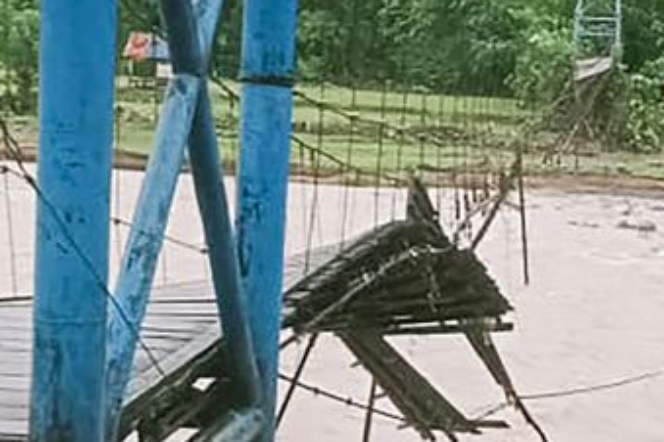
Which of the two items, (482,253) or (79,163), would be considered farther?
(482,253)

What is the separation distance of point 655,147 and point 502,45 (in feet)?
11.3

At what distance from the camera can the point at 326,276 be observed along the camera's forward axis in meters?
4.92

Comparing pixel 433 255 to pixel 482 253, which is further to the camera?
pixel 482 253

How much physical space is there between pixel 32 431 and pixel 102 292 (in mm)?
240

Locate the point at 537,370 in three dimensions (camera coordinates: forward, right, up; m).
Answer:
(10.99, 1.44, -1.05)

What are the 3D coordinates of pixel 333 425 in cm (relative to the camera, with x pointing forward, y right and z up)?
(899, 2, -115)

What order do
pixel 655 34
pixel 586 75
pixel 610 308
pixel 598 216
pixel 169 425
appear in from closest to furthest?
1. pixel 169 425
2. pixel 610 308
3. pixel 598 216
4. pixel 586 75
5. pixel 655 34

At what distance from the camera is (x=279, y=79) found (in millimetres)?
3718

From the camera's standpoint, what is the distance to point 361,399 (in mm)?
9620

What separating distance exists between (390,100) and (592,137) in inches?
192

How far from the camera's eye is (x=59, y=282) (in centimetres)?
251

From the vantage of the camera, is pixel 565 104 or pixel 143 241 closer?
pixel 143 241

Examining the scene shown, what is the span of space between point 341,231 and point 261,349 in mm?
11568

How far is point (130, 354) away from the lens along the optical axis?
110 inches

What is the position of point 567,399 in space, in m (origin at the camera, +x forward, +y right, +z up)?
(10.01, 1.50, -1.14)

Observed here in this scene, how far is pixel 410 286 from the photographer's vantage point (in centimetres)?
549

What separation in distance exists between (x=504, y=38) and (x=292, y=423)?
22.2 m

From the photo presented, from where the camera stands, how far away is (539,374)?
10853 millimetres

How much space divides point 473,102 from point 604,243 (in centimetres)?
675

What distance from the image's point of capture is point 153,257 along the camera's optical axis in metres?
2.90

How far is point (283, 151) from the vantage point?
3.77 metres

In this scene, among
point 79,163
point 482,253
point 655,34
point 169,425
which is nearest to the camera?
point 79,163
